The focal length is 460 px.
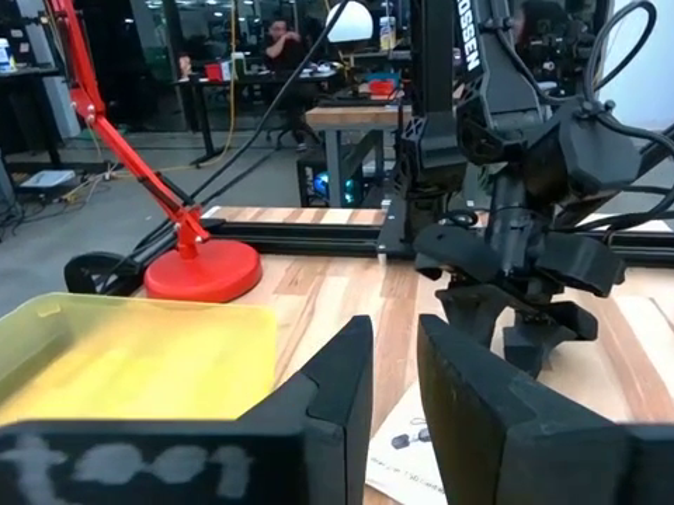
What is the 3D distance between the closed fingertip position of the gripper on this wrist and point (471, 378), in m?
0.04

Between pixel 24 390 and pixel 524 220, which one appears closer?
pixel 524 220

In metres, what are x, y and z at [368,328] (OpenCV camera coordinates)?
(0.007, 0.016, 0.096)

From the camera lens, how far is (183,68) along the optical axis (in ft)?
12.62

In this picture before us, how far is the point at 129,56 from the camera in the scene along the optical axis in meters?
4.64

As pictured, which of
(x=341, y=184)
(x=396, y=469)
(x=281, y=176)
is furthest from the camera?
(x=281, y=176)

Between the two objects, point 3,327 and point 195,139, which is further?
point 195,139

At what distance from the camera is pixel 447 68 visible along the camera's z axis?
1.699 ft

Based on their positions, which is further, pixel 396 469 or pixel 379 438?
pixel 379 438

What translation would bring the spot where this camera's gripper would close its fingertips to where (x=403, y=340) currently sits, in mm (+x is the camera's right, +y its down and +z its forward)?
(54, 70, 356)

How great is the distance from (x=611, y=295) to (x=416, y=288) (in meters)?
0.23

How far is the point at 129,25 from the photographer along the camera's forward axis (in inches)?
180.43

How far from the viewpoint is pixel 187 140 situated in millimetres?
4897

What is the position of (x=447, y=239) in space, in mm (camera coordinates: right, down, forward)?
(86, -10, 351)

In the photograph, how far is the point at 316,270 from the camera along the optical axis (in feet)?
2.03

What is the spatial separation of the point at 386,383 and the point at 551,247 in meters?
0.18

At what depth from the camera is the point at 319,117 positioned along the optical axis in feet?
6.19

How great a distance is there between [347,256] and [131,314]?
0.974 ft

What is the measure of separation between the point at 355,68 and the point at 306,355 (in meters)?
2.15

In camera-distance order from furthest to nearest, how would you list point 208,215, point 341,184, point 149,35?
1. point 149,35
2. point 341,184
3. point 208,215

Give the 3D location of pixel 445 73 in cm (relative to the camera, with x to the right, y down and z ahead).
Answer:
(12.6, -20.7, 52.0)

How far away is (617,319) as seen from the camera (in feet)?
1.53

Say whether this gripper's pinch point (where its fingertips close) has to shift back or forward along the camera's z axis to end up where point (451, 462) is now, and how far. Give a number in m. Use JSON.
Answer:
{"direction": "back", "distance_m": 0.029}

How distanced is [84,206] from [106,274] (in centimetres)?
344.7

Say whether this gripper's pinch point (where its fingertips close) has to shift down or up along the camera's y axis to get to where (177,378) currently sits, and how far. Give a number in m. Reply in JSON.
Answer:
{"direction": "down", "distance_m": 0.099}

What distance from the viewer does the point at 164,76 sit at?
4747 millimetres

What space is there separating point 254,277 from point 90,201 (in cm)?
364.0
